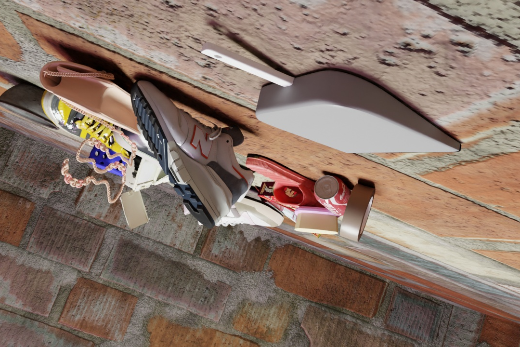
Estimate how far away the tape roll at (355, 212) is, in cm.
74.1
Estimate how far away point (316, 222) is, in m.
0.914
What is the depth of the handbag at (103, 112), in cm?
66.8
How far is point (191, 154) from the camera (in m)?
0.625
